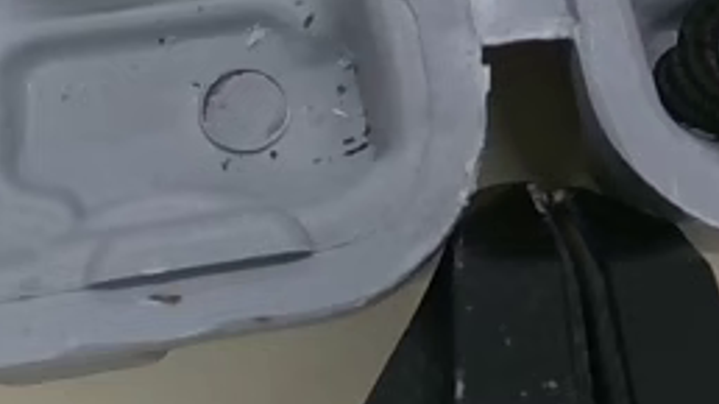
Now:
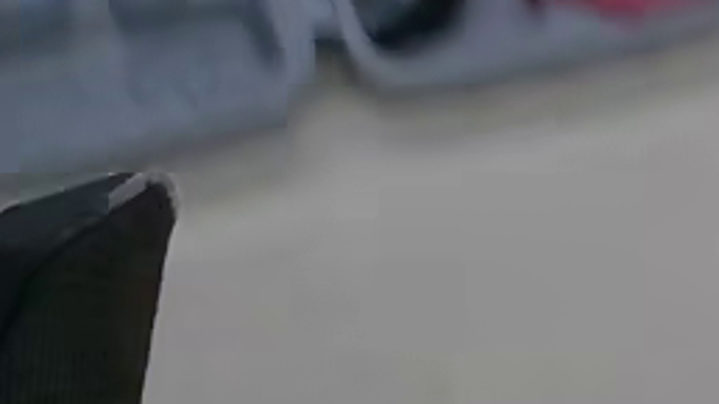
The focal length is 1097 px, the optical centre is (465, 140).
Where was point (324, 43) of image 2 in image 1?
[516, 59]
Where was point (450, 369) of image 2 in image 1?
out of view
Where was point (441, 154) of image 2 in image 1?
out of view
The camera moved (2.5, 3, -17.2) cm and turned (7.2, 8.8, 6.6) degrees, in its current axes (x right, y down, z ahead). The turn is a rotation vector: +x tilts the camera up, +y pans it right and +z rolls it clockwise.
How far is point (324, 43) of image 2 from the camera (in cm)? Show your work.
In image 1: (516, 59)
Lens distortion: small
Without the rotation = (516, 59) rotated by (-7.2, -8.8, -6.6) degrees = (345, 201)
Disparity in y = 201 − 43 = 158 px
Pixels from centre = 201 − 140 = 61 px
Depth = (focal length × move down − pixels from centre × move ahead) / disparity = (1097 × 3 − 61 × (-17.2)) / 158 = (3291 − (-1049.2)) / 158 = 4340.2 / 158 = 27.5 cm
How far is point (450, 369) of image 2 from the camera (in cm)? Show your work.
In image 1: out of view, so can't triangulate
Estimated depth ≈ 25.1 cm
